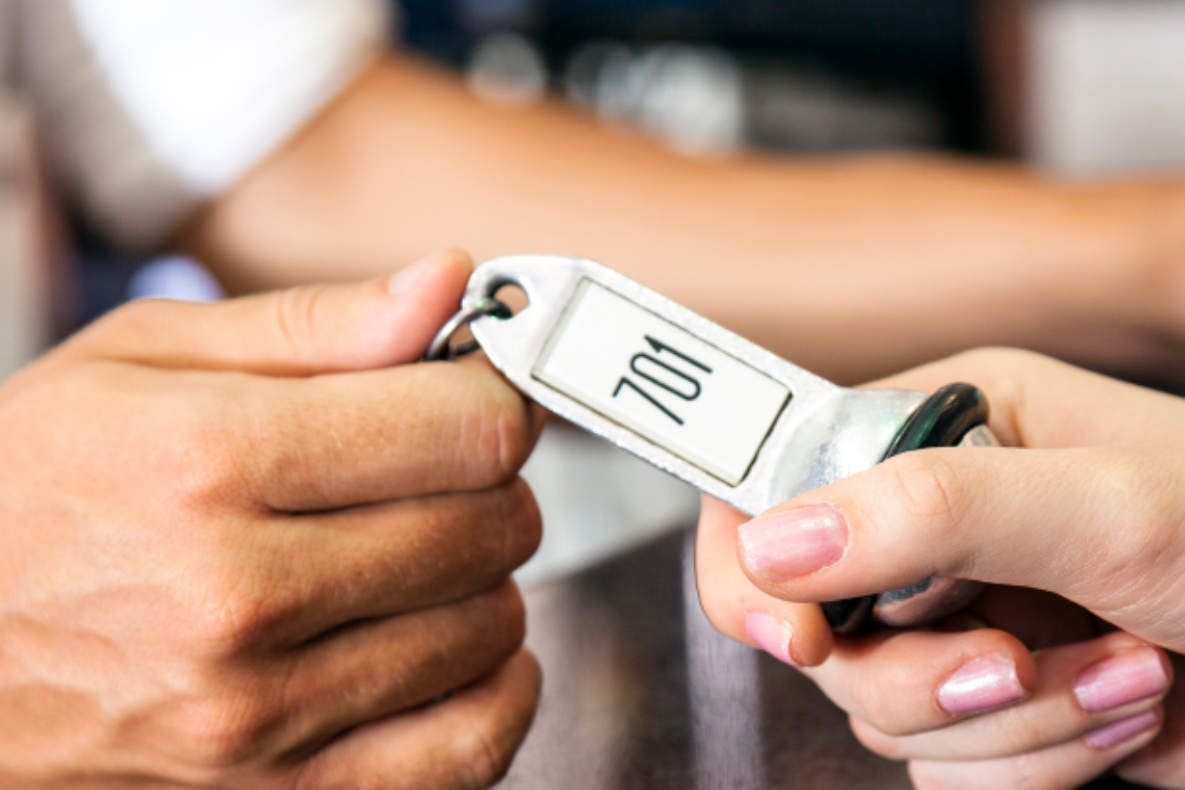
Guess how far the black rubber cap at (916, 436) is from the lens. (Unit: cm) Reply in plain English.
Along the camera's viewing axis, the black rubber cap at (916, 436) is 23.7 centimeters out.

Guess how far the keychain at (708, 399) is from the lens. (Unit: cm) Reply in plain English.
Looking through the camera, the keychain at (708, 399) is about 25.5 centimeters away.

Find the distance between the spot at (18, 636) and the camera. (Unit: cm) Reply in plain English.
The spot at (18, 636) sits 27.6 centimeters from the camera.

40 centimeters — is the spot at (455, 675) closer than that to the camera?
Yep.

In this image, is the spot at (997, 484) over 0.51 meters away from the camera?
Nope.

